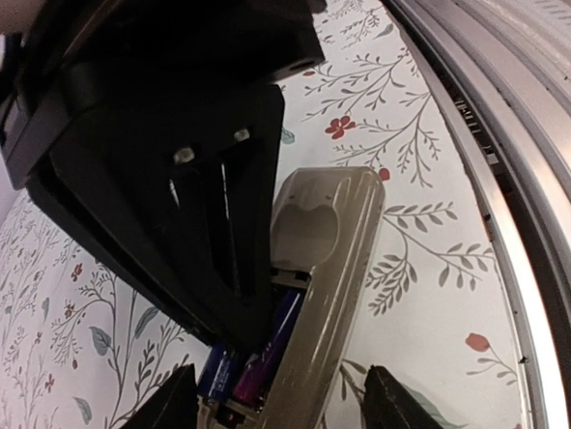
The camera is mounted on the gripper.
* **point (409, 378) z distance from camera:** 0.097 meters
* **point (499, 1) camera distance:** 0.193 meters
* **depth reading for point (379, 150):** 0.162 meters
* **point (219, 202) / point (409, 378) distance:** 0.085 meters
* **larger camera distance point (219, 202) or point (51, 274):** Point (51, 274)
* **3D distance between point (101, 358) and point (51, 274):** 0.142 meters
